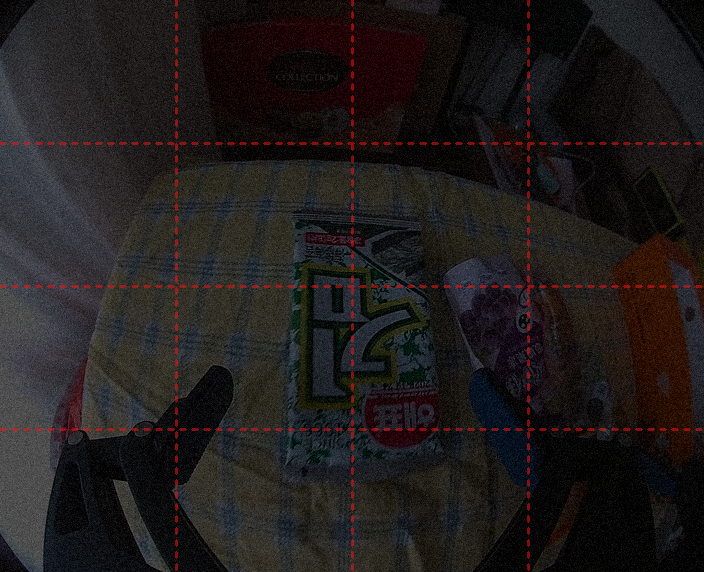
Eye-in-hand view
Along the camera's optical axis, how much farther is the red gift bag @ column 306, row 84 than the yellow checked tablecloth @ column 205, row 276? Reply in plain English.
Approximately 0.187 m.
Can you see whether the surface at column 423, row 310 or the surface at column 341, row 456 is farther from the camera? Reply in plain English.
The farther one is the surface at column 423, row 310.
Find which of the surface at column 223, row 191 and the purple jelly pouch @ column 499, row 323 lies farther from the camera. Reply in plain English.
the surface at column 223, row 191
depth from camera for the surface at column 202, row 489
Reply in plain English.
Approximately 0.101 m.
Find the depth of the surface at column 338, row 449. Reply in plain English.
It's about 0.111 m away.
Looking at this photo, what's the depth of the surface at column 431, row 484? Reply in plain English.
Around 0.115 m.
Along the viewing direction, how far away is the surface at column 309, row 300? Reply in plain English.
0.134 m or so.
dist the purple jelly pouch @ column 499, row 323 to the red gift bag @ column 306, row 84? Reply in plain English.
Just about 0.405 m.
